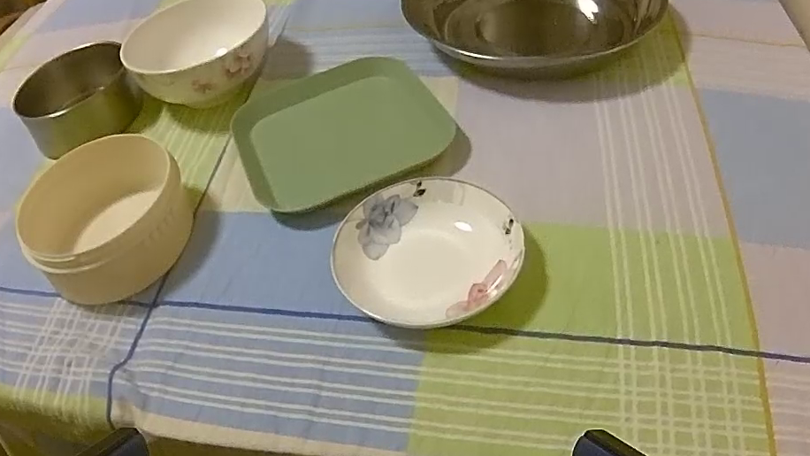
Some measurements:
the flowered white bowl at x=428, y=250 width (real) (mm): 105
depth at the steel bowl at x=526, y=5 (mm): 514
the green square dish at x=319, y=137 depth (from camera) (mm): 456
